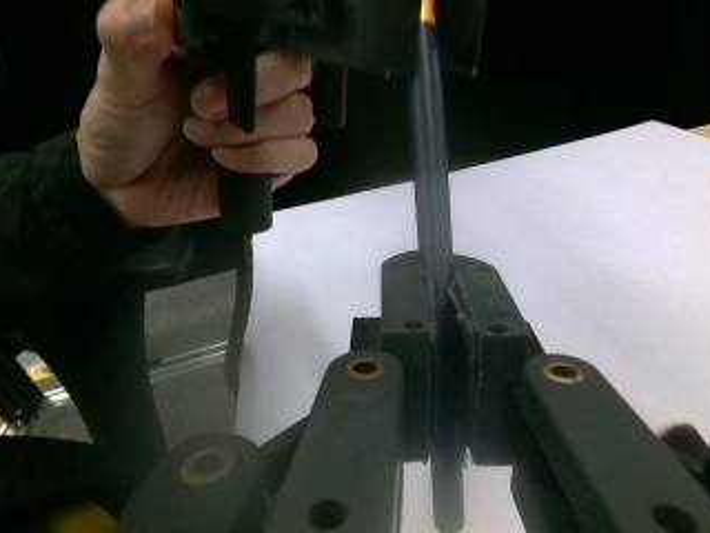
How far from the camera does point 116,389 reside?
16.95 inches

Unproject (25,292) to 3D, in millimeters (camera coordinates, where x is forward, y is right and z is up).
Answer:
(315, -205, -16)

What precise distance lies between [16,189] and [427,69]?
27.5 centimetres

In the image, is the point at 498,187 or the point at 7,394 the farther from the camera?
the point at 7,394

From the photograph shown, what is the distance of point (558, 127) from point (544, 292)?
2.192 ft

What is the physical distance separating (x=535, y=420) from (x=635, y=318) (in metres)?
0.28

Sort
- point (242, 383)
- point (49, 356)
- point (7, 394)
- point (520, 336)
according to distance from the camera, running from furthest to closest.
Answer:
1. point (7, 394)
2. point (49, 356)
3. point (242, 383)
4. point (520, 336)

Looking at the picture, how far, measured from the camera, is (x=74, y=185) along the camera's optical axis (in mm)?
263

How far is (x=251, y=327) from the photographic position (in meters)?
0.38

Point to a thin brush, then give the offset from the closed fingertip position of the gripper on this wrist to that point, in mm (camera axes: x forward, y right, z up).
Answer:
(433,167), offset (-19, -2, 27)

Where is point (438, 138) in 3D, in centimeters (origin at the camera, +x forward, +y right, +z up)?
(9.1, 1.6, 2.4)

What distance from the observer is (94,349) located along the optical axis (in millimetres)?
409

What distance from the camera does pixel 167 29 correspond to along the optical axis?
17.3 cm

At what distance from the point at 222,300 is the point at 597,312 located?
5.272 ft

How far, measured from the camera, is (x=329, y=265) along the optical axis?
0.43 metres

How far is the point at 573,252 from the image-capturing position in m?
0.37

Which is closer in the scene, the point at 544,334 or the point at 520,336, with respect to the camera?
the point at 520,336

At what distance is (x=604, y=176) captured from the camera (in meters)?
0.46
